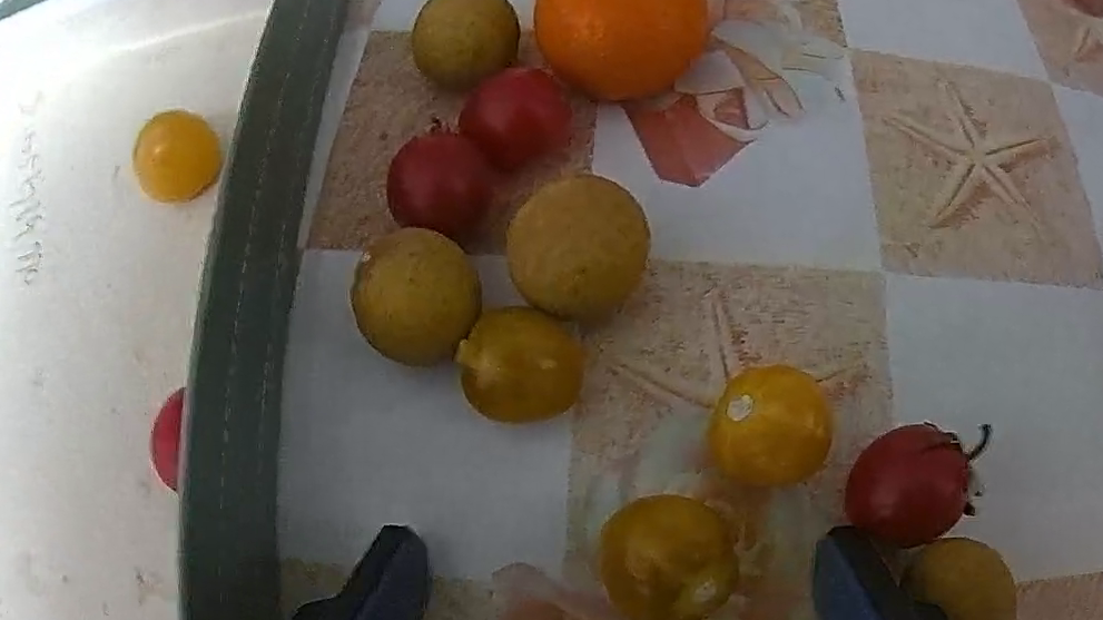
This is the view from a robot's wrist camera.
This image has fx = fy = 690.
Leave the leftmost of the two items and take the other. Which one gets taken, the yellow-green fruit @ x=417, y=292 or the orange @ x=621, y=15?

the orange

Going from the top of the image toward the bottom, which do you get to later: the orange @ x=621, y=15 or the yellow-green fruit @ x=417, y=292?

the yellow-green fruit

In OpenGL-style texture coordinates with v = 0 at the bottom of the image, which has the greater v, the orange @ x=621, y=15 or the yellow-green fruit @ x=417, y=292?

the orange

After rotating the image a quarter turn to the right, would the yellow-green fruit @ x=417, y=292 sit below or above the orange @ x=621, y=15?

above

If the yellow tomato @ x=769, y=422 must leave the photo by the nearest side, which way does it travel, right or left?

right

